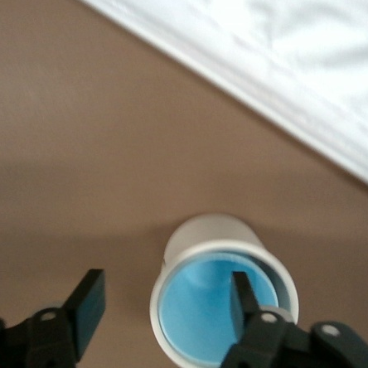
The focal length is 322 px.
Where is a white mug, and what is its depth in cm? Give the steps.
Position in the image: (211, 240)
Edges: (151, 322), (272, 254)
Apparent size = sqrt((272 - 151)**2 + (322 - 254)**2) = 139 px
Actual size ~ 8.9 cm
Distance = focal length * actual size / apparent size = 322 * 8.9 / 139 = 20.6 cm
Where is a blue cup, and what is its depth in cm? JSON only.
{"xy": [206, 309], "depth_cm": 25.0}
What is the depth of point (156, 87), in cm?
26.8
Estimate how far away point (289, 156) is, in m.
0.275
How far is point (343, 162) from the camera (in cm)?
27.1
